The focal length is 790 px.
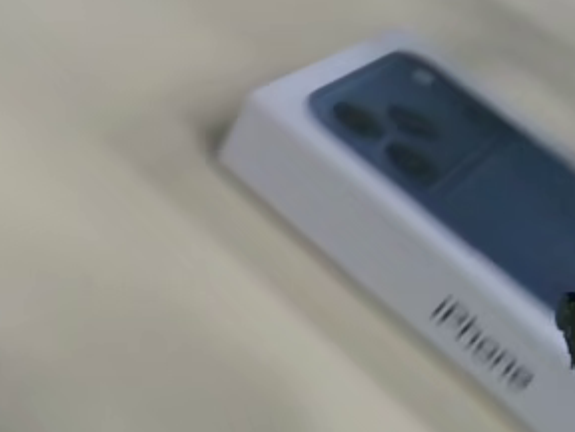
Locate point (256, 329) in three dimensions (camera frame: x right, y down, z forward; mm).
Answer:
(-8, 28, 193)

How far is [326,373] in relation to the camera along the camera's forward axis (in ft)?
0.628

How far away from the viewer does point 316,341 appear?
7.78 inches

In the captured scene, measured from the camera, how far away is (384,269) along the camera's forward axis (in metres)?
0.214

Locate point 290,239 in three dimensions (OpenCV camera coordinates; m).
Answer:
(0.001, 0.007, 0.222)

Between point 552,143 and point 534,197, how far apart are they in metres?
0.036

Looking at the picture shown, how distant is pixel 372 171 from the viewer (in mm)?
214

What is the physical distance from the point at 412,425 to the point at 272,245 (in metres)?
0.061

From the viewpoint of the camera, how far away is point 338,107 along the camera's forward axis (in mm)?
231

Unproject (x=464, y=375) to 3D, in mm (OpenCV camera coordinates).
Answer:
(47, 43, 211)

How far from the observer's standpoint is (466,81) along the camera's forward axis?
0.277 metres

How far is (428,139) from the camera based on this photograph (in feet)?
0.790

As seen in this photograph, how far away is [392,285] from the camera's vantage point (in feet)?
0.704

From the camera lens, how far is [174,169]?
0.223m
